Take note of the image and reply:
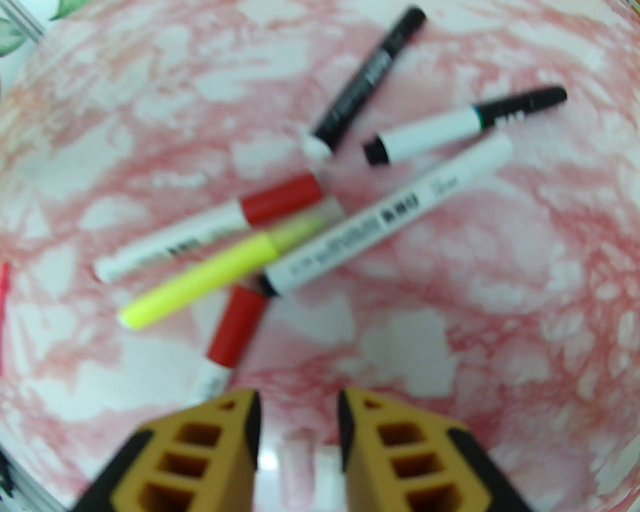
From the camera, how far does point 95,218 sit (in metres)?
0.201

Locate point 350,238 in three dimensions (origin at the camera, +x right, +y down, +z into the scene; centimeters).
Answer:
(2.1, -0.1, 14.3)

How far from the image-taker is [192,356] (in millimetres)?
159

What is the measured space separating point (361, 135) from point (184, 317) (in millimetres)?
135

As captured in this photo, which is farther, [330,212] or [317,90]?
[317,90]

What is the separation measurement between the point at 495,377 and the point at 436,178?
0.097 meters

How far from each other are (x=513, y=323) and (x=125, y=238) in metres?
0.222

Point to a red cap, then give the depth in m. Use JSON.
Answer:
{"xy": [280, 197], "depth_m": 0.157}

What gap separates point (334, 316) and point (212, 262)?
6.3 cm

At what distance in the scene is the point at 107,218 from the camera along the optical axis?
198 mm

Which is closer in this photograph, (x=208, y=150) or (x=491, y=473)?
(x=491, y=473)

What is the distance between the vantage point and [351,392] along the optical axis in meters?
0.083

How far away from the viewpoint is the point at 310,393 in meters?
0.142

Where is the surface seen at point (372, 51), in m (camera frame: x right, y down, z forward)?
(0.047, -0.125, 0.189)

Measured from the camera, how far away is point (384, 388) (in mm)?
135

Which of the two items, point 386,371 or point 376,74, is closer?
point 386,371

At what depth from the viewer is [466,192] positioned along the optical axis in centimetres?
15.1

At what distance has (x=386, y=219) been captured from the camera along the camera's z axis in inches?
5.59
